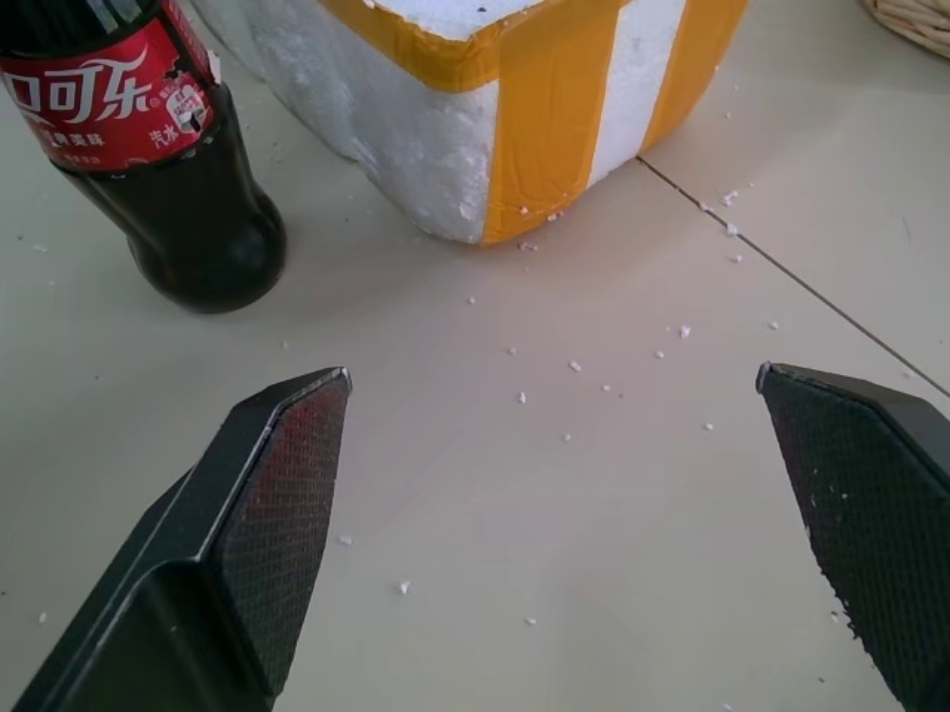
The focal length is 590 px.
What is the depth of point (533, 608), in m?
0.182
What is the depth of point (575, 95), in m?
0.192
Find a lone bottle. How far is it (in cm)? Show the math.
Position in the image: (155, 163)
Opposite edges: (74, 185), (226, 88)
Size in the image = √((226 − 74)² + (185 − 88)²) = 180 px
Physical size ≈ 5.3 cm
Depth = focal length × physical size / size in the image = 590 × 5.3 / 180 = 17.4 cm
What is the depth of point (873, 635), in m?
0.070
